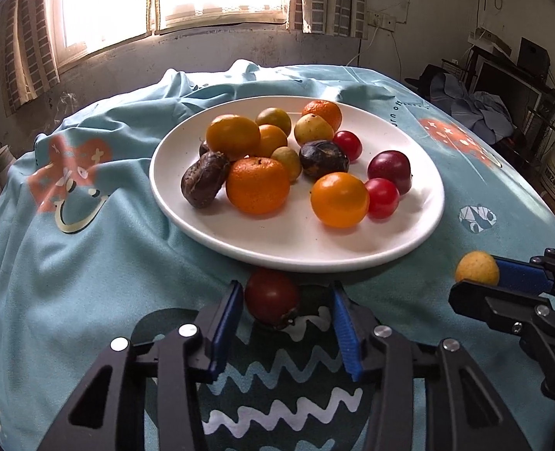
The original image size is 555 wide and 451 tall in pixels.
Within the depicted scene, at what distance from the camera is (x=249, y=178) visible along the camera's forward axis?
0.15 metres

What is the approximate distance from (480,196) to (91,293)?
0.37m

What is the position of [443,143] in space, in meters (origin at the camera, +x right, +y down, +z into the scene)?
(0.235, -0.117, 0.264)

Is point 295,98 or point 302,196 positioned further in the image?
point 295,98

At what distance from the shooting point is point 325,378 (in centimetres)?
10.5

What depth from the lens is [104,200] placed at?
0.19m

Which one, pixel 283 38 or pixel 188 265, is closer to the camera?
pixel 188 265

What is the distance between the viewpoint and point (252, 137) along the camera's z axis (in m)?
0.17

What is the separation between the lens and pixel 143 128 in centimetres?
24.6

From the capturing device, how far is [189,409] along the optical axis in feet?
0.15

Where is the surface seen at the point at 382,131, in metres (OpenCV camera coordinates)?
(0.122, -0.111, 0.244)

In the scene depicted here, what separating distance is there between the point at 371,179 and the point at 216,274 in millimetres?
126

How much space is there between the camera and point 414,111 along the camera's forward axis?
32.9 centimetres

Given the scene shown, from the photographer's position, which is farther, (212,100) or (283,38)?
(283,38)

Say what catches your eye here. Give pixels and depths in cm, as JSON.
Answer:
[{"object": "dark red tomato", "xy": [271, 299], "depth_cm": 11.3}]

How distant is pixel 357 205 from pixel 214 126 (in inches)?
4.58

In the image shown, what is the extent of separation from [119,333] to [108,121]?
26.6cm

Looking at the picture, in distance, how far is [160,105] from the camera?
0.843 ft
